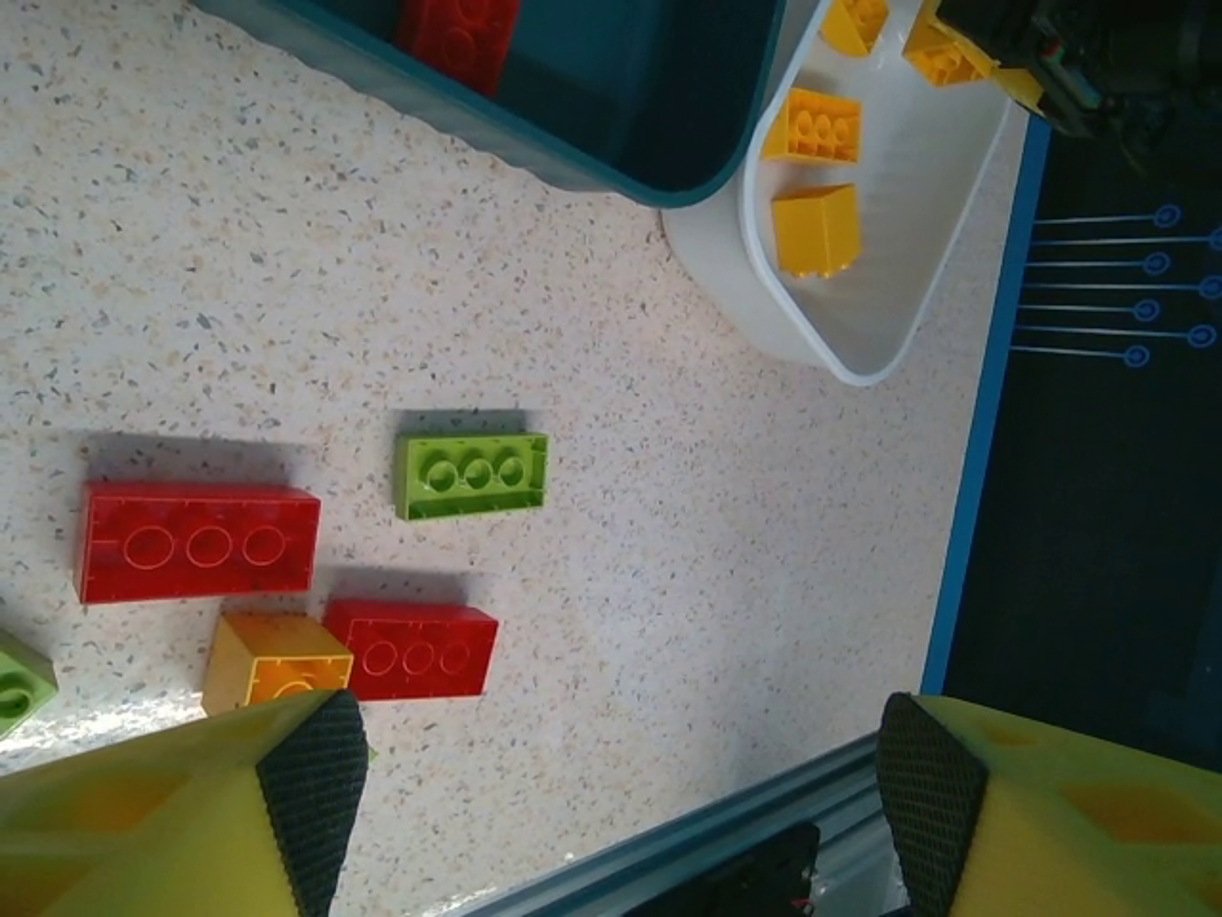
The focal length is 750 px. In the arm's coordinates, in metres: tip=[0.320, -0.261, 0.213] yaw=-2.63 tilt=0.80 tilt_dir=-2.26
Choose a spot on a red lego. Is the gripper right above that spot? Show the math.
Red lego: at (155, 539)
Spot straight below the gripper: (194, 467)
Gap right in the picture: about -0.017 m
Gap up in the picture: about -0.016 m
Picture right, in the arm's axes = (cos(yaw), sin(yaw)) = (cos(-2.63), sin(-2.63)) = (-0.872, -0.490)
Picture up, in the arm's axes = (-sin(yaw), cos(yaw)) = (0.490, -0.872)
Move = gap right * picture right + gap up * picture up = -0.017 * (-0.872, -0.490) + (-0.016) * (0.490, -0.872) = (0.007, 0.022) m
New position = tip + move = (0.320, -0.261) + (0.007, 0.022) = (0.327, -0.239) m
Length of the move = sqrt(0.007^2 + 0.022^2) = 0.023 m
Lined up (within 0.02 m)? 0.023 >= 0.02, so no
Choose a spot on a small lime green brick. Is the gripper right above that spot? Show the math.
Small lime green brick: at (27, 677)
Spot straight below the gripper: (194, 467)
Gap right in the picture: about -0.050 m
Gap up in the picture: about -0.049 m
Picture right, in the arm's axes = (cos(yaw), sin(yaw)) = (cos(-2.63), sin(-2.63)) = (-0.872, -0.490)
Picture up, in the arm's axes = (-sin(yaw), cos(yaw)) = (0.490, -0.872)
Move = gap right * picture right + gap up * picture up = -0.050 * (-0.872, -0.490) + (-0.049) * (0.490, -0.872) = (0.020, 0.067) m
New position = tip + move = (0.320, -0.261) + (0.020, 0.067) = (0.340, -0.194) m
Length of the move = sqrt(0.020^2 + 0.067^2) = 0.070 m
Lined up (within 0.02 m)? 0.070 >= 0.02, so no
